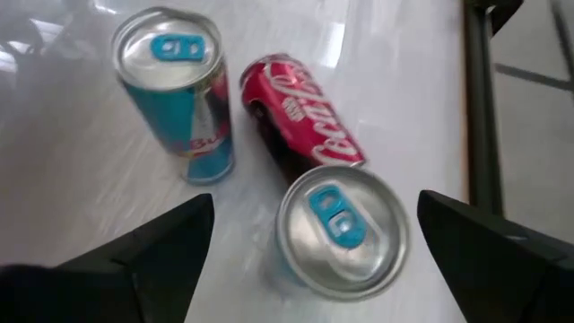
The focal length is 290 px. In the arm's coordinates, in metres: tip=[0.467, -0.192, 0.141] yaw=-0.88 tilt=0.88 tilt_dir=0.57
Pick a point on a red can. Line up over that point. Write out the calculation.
Red can: pixel (309, 142)
Going straight down, the gripper lands at: (313, 213)
Offset right in the image ~ 0.014 m
Offset up in the image ~ 0.074 m
Image right, in the arm's axes = (cos(yaw), sin(yaw)) = (cos(-0.88), sin(-0.88)) = (0.637, -0.771)
Image up, in the arm's axes = (-sin(yaw), cos(yaw)) = (0.771, 0.637)
Move = offset right * image right + offset up * image up = 0.014 * (0.637, -0.771) + 0.074 * (0.771, 0.637) = (0.066, 0.036) m
Target = tip + move = (0.467, -0.192) + (0.066, 0.036) = (0.533, -0.156) m
Length of the move = sqrt(0.066**2 + 0.036**2) = 0.075 m
Lined up to begin with (within 0.02 m)? 0.075 >= 0.02, so no
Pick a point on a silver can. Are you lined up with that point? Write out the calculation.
Silver can: pixel (339, 237)
Going straight down, the gripper lands at: (313, 213)
Offset right in the image ~ 0.009 m
Offset up in the image ~ -0.009 m
Image right, in the arm's axes = (cos(yaw), sin(yaw)) = (cos(-0.88), sin(-0.88)) = (0.637, -0.771)
Image up, in the arm's axes = (-sin(yaw), cos(yaw)) = (0.771, 0.637)
Move = offset right * image right + offset up * image up = 0.009 * (0.637, -0.771) + (-0.009) * (0.771, 0.637) = (-0.001, -0.013) m
Target = tip + move = (0.467, -0.192) + (-0.001, -0.013) = (0.466, -0.205) m
Length of the move = sqrt((-0.001)**2 + (-0.013)**2) = 0.013 m
Lined up (within 0.02 m)? 0.013 < 0.02, so yes
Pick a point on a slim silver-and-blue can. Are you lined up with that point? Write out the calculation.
Slim silver-and-blue can: pixel (168, 50)
Going straight down, the gripper lands at: (313, 213)
Offset right in the image ~ -0.067 m
Offset up in the image ~ 0.074 m
Image right, in the arm's axes = (cos(yaw), sin(yaw)) = (cos(-0.88), sin(-0.88)) = (0.637, -0.771)
Image up, in the arm's axes = (-sin(yaw), cos(yaw)) = (0.771, 0.637)
Move = offset right * image right + offset up * image up = -0.067 * (0.637, -0.771) + 0.074 * (0.771, 0.637) = (0.014, 0.099) m
Target = tip + move = (0.467, -0.192) + (0.014, 0.099) = (0.481, -0.093) m
Length of the move = sqrt(0.014**2 + 0.099**2) = 0.100 m
Lined up (within 0.02 m)? 0.100 >= 0.02, so no
